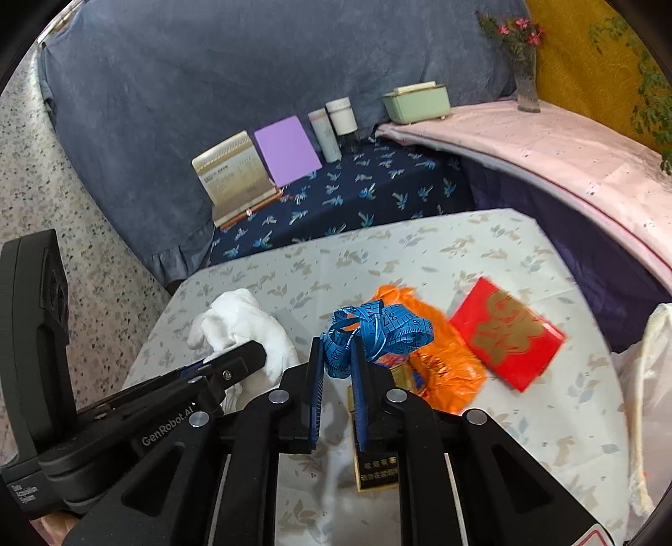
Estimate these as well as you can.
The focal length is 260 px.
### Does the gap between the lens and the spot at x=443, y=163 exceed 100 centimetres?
no

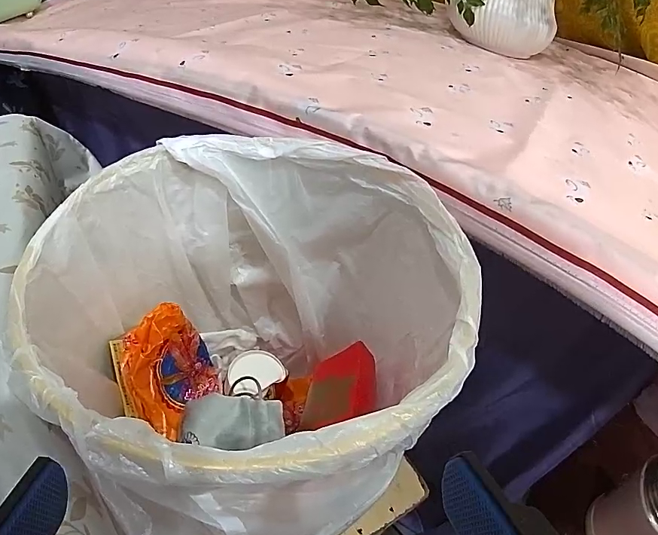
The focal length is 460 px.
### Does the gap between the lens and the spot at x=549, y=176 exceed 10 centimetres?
yes

